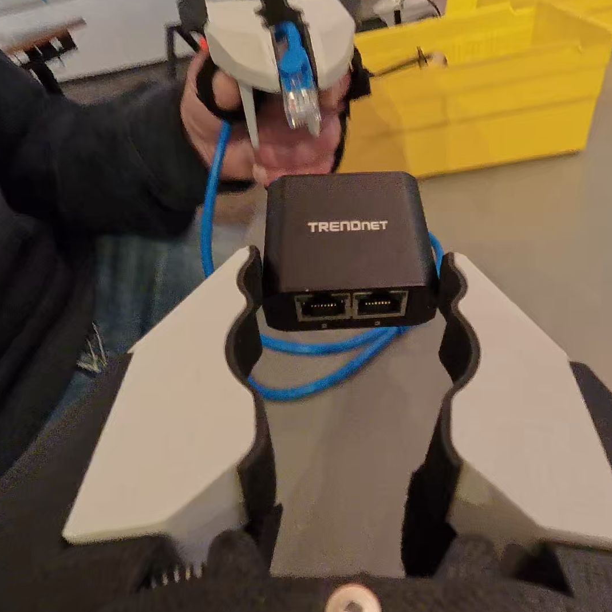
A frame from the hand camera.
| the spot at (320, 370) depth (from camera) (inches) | 12 |
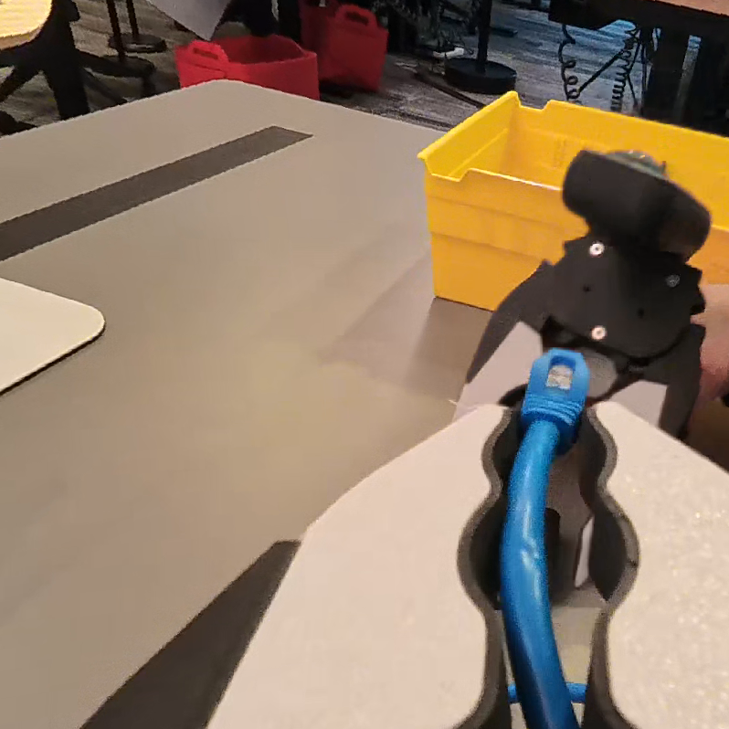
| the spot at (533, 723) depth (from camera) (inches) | 3 |
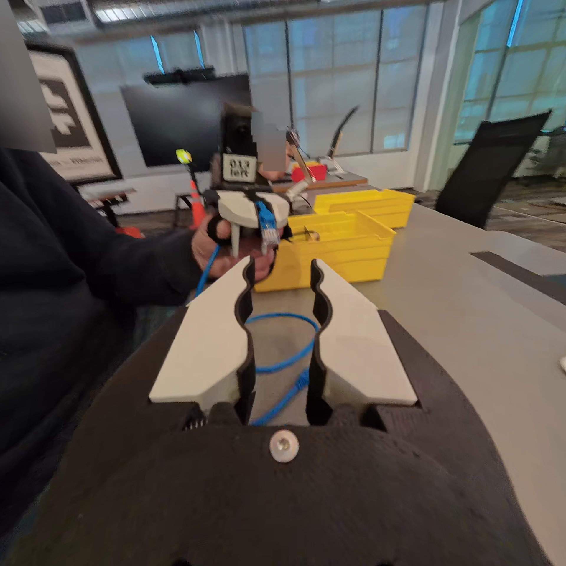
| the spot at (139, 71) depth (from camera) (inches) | 153 |
